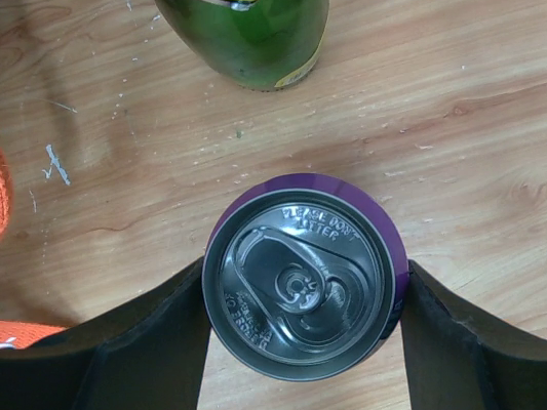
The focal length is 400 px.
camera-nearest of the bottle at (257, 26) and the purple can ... the purple can
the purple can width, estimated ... 6.1 cm
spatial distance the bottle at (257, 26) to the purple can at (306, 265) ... 8.6 cm
